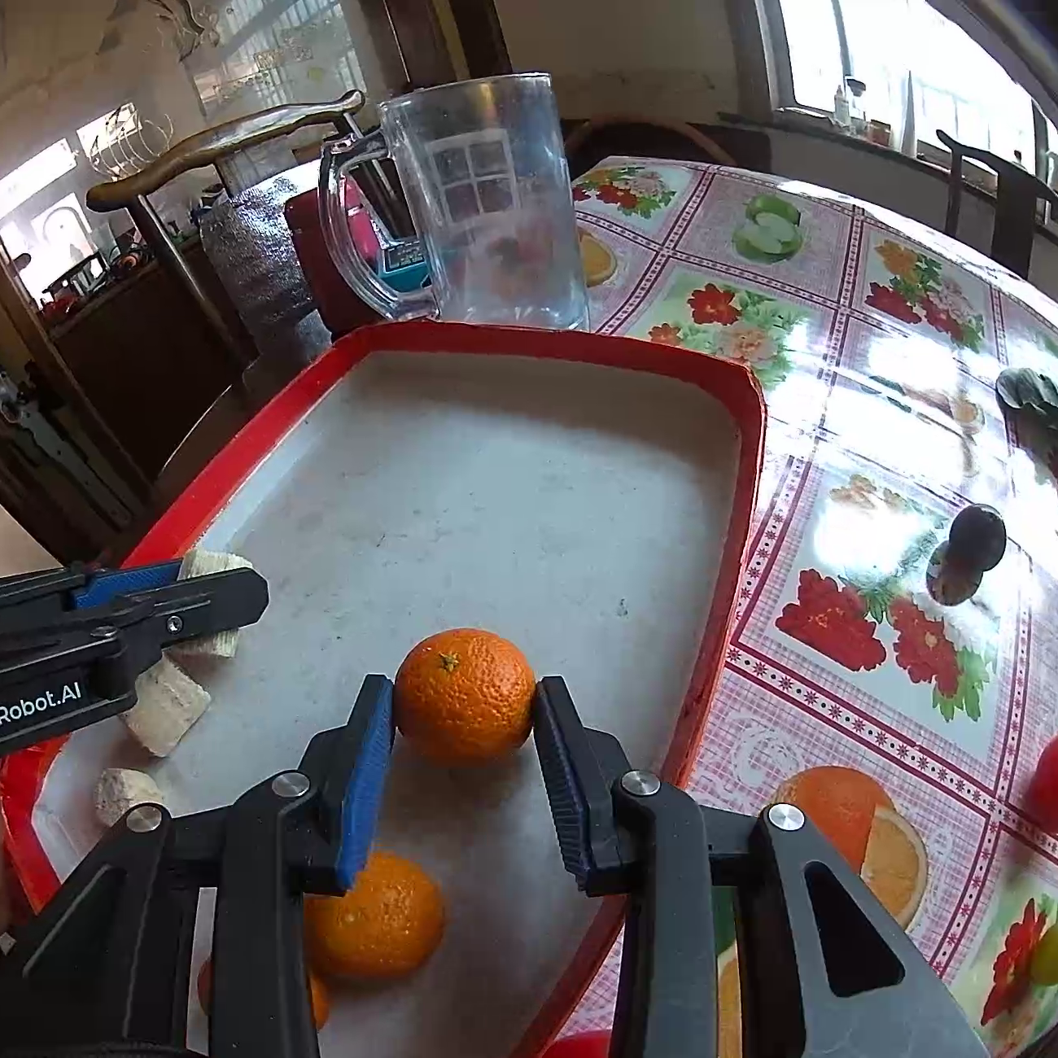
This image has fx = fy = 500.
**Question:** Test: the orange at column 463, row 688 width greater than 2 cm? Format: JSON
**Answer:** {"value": true}

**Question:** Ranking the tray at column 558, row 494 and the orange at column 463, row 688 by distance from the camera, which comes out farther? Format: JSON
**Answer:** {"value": "tray"}

